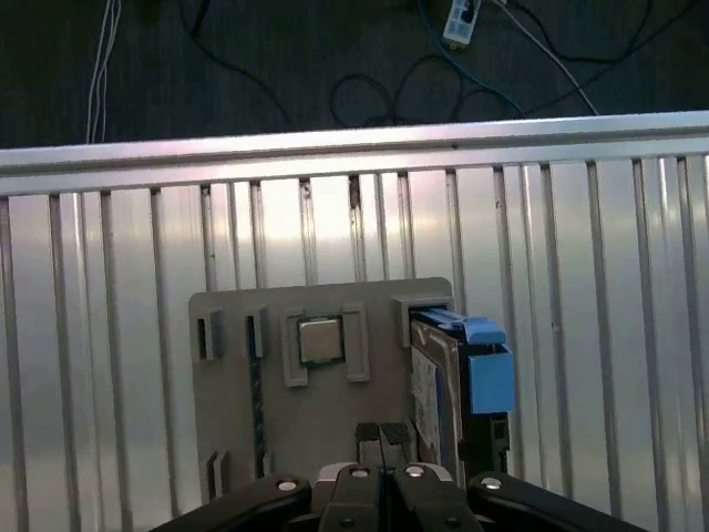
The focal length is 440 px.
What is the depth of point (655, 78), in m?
1.245
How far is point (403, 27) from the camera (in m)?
1.207
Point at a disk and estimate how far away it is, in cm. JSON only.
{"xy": [434, 382], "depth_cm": 24.7}
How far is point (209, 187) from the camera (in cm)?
35.9
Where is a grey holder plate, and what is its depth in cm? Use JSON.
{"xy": [321, 421], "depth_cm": 34.4}
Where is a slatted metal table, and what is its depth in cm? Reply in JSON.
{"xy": [111, 331], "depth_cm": 34.9}
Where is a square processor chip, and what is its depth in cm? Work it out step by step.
Position in the image: (321, 340)
Opposite edges: (319, 318), (322, 362)
Apparent span = √((322 - 319)² + (362 - 318)²) = 44 px
Real span ≈ 3.4 cm
Distance = focal length × real span / apparent span = 440 × 3.4 / 44 = 34.0 cm
